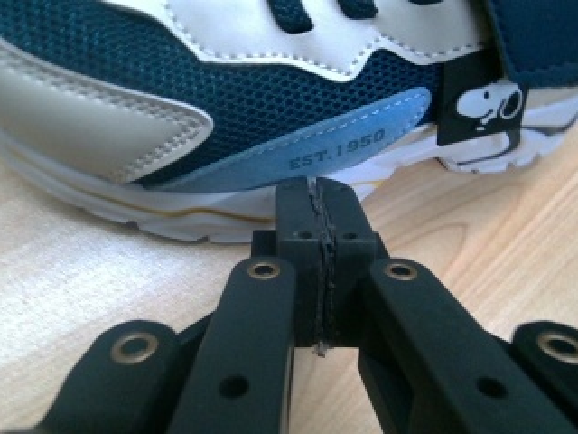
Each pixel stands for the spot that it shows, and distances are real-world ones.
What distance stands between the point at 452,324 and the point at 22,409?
0.325 feet

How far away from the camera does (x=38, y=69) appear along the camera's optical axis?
77 millimetres

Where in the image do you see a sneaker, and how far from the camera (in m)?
(201, 100), 0.085 m

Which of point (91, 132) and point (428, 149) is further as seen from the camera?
point (428, 149)

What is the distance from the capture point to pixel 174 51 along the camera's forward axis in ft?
0.266

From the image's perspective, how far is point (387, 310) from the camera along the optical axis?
66mm

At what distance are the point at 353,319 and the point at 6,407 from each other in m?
0.085

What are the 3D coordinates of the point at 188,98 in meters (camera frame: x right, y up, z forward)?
(-0.022, 0.026, 0.084)

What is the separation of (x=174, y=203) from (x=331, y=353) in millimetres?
64

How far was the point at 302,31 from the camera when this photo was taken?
3.46 inches

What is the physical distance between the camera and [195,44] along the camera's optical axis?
0.082 metres

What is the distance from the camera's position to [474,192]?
0.157 metres

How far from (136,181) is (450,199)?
0.378ft

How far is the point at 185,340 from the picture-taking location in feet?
0.215

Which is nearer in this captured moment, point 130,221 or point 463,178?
point 130,221

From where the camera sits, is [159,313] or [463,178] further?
[463,178]

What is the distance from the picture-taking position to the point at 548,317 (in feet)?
0.485

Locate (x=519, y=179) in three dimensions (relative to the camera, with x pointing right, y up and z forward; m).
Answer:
(0.098, 0.016, 0.168)
